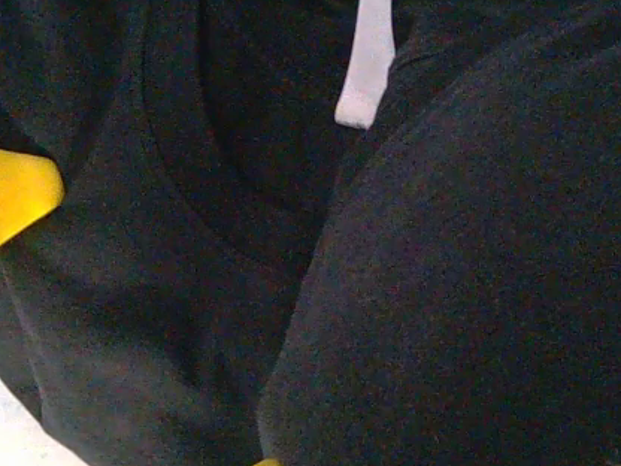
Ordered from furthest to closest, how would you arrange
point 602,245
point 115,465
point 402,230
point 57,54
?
point 115,465, point 57,54, point 402,230, point 602,245

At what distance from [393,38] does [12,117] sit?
0.127 meters

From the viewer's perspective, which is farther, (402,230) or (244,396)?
(244,396)

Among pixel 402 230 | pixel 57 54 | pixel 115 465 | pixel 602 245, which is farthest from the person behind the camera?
pixel 115 465

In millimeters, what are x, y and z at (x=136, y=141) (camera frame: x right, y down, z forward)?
(-56, -30, 193)

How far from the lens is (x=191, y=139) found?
193 millimetres

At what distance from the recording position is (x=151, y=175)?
0.193 meters

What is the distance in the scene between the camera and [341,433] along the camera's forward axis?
0.076 meters

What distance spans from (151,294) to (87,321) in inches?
1.00

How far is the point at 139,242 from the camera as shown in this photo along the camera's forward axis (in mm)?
198

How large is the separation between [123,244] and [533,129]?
0.156 metres

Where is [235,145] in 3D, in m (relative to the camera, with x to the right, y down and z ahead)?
(-0.025, -0.029, 0.199)

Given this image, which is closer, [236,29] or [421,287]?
[421,287]

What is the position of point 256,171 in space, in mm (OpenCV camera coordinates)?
(-18, -21, 200)

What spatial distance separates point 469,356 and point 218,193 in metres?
0.140

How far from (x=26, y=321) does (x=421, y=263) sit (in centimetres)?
18.1

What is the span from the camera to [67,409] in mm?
222

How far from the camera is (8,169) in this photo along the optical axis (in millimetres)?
184

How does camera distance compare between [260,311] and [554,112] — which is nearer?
[554,112]

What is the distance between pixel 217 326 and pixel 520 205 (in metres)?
0.146

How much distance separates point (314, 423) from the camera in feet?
0.268

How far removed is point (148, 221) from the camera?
0.196 m

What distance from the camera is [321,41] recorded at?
0.204 meters
